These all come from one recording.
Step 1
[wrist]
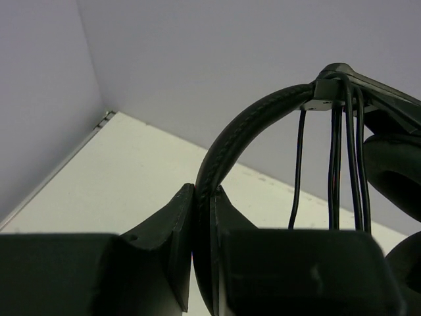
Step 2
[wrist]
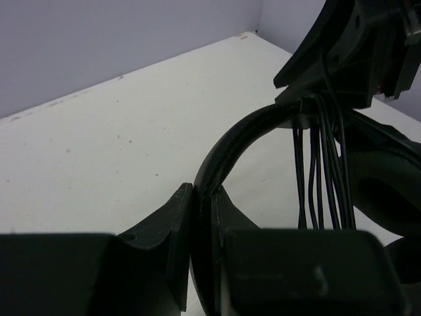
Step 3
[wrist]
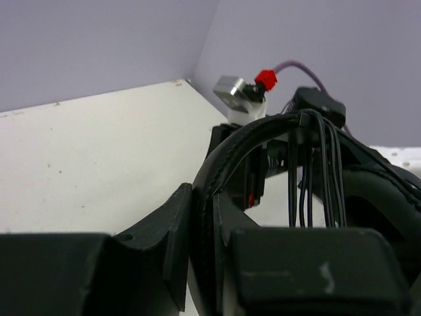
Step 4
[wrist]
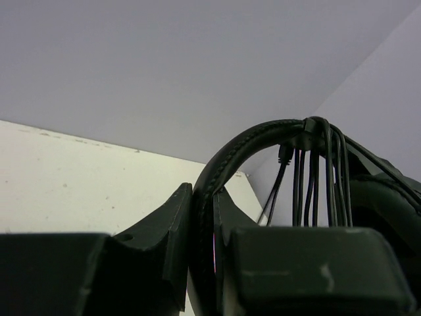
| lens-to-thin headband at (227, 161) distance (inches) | 5 |
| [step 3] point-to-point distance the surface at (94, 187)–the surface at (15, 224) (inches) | 6 |
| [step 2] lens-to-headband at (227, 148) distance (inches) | 5 |
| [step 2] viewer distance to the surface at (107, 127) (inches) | 20 |
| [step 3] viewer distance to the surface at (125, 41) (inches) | 26 |
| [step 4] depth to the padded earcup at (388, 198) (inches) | 7 |
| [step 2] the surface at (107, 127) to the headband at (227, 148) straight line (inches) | 17 |
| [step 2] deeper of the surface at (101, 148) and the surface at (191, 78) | surface at (191, 78) |
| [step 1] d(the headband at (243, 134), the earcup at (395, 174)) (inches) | 4 |
